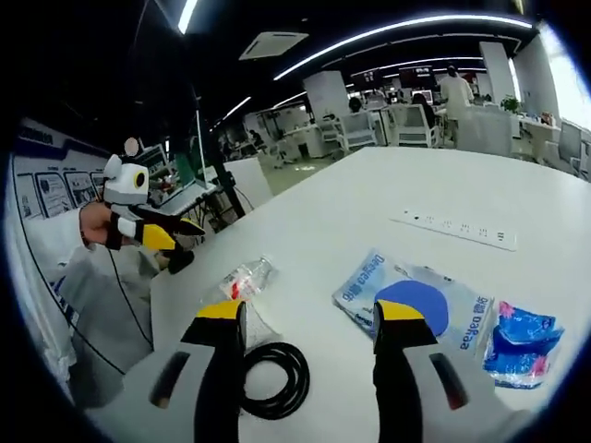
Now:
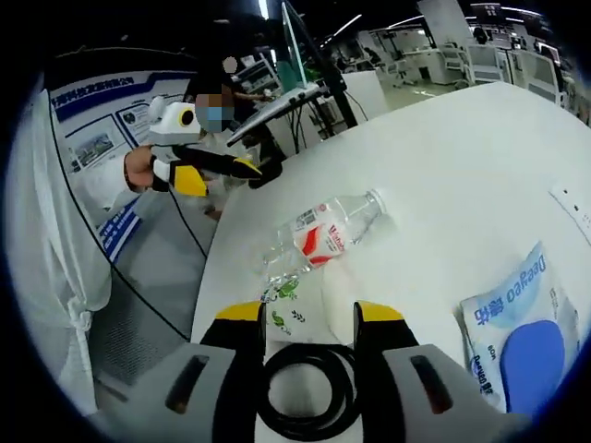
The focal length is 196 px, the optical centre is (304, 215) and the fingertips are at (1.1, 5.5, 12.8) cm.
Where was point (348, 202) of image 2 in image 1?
[251, 265]
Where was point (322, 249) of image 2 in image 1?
[242, 294]
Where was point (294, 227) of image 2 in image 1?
[222, 285]
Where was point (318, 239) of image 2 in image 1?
[239, 288]
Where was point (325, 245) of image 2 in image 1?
[243, 292]
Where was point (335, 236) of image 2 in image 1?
[248, 285]
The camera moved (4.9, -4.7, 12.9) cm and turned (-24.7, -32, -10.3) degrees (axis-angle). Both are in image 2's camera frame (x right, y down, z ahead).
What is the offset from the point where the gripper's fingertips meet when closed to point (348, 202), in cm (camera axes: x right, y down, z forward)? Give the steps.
In image 1: (251, 265)
Lens distortion: too large to triangulate
Depth by eye ~ 20.5 cm
Right of the camera = (x - centre x) * depth / focal length = (348 - 304) * 20.5 / 196 = 4.6 cm
Down from the camera = (y - centre y) * depth / focal length = (202 - 215) * 20.5 / 196 = -1.4 cm
From the fingertips = (right, down, depth) - fingertips = (4.6, -1.4, 20.5) - (1.1, 5.5, 12.8) = (3.5, -6.9, 7.7) cm
Between the fingers? no
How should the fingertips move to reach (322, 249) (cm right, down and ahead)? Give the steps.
In image 1: (242, 294)
Lens distortion: too large to triangulate
Depth by eye ~ 19.5 cm
Right of the camera = (x - centre x) * depth / focal length = (322 - 304) * 19.5 / 196 = 1.8 cm
Down from the camera = (y - centre y) * depth / focal length = (249 - 215) * 19.5 / 196 = 3.4 cm
From the fingertips = (right, down, depth) - fingertips = (1.8, 3.4, 19.5) - (1.1, 5.5, 12.8) = (0.7, -2.1, 6.7) cm
Between the fingers? no
